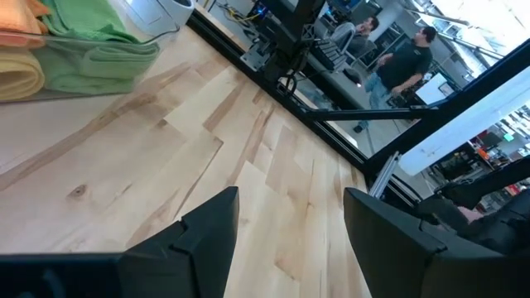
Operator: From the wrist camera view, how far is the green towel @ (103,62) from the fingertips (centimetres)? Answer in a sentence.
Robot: From the fingertips, the distance to the green towel @ (103,62) comes to 26.6 cm.
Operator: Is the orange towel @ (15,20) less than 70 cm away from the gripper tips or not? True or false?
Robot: true
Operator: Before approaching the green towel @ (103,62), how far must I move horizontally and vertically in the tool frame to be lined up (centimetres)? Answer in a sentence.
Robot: The gripper should go 17.9 cm to the left and 4.8 cm up.
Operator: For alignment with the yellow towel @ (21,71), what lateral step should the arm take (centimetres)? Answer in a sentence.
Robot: The arm's lateral step to align the jaws with the yellow towel @ (21,71) is 23.2 cm to the left.
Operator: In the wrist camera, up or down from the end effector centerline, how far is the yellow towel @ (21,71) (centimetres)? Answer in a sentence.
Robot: Looking through the wrist camera, the vertical separation between the gripper's forward line and the yellow towel @ (21,71) is 4.1 cm up.
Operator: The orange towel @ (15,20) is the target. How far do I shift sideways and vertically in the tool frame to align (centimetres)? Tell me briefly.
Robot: You'd move 21.5 cm to the left and 8.2 cm up.
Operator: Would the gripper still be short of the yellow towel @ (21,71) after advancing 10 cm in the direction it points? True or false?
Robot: true
